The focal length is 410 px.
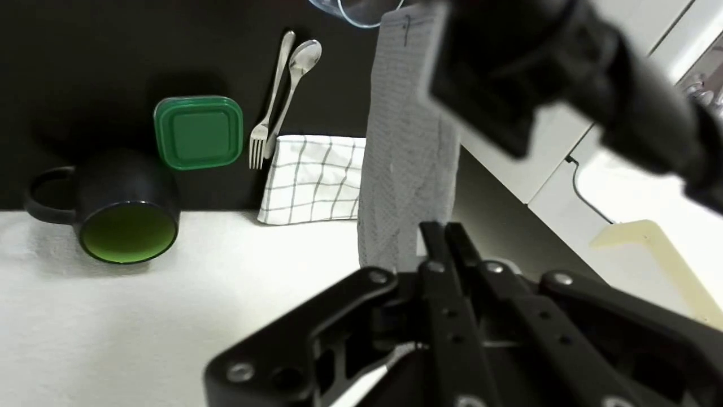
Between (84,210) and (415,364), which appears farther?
(84,210)

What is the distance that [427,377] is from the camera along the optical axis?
8.2 cm

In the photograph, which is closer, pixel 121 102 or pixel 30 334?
pixel 30 334

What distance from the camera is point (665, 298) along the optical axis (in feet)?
1.828

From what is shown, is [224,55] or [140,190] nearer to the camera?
[140,190]

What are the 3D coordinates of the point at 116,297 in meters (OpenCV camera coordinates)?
(-0.264, 0.098, 0.441)

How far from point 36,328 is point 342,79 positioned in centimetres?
41.8

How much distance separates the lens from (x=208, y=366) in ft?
0.279

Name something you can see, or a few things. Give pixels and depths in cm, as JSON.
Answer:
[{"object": "fork", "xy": [261, 130], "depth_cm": 52.5}, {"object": "spoon", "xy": [303, 59], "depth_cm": 48.0}]

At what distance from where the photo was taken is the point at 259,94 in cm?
49.5

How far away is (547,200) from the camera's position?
68.2 centimetres

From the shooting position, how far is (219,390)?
0.079 metres

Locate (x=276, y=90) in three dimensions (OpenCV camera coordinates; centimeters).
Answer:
(-10.5, -13.7, 49.5)

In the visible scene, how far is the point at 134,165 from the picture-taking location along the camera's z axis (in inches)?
16.85

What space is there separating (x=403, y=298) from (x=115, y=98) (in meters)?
0.426

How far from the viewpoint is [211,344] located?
0.448 m

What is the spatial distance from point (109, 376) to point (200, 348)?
83mm

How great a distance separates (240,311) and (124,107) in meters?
0.258
